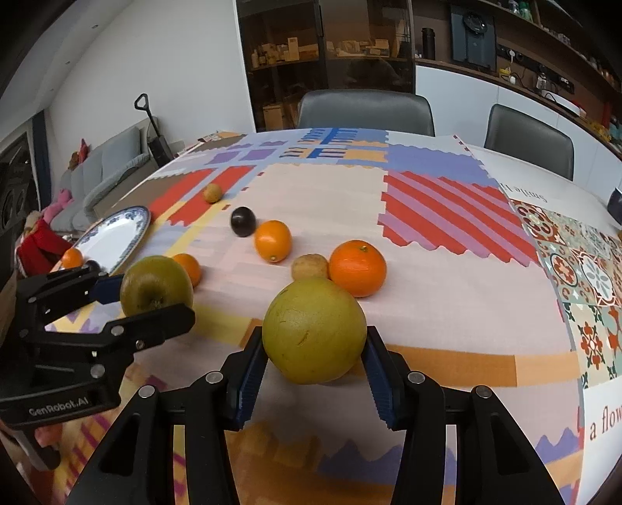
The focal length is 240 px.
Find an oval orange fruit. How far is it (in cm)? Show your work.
Position in the image: (357, 267)
Endpoints: (334, 250), (382, 285)
Apparent size = √((382 - 334)² + (285 - 250)²) = 59 px
True size ≈ 4.0 cm
Depth = focal length × true size / apparent size = 240 × 4.0 / 59 = 16.3 cm
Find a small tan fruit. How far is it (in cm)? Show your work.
Position in the image: (310, 265)
Endpoints: (291, 267), (328, 265)
Apparent size = √((328 - 291)² + (267 - 265)²) = 37 px
True size ≈ 2.6 cm
Depth = focal length × true size / apparent size = 240 × 2.6 / 37 = 16.9 cm
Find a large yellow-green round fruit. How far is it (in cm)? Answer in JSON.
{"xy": [314, 332], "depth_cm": 8.7}
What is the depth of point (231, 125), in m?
1.451
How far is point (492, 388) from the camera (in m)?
0.106
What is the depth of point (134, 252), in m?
0.241
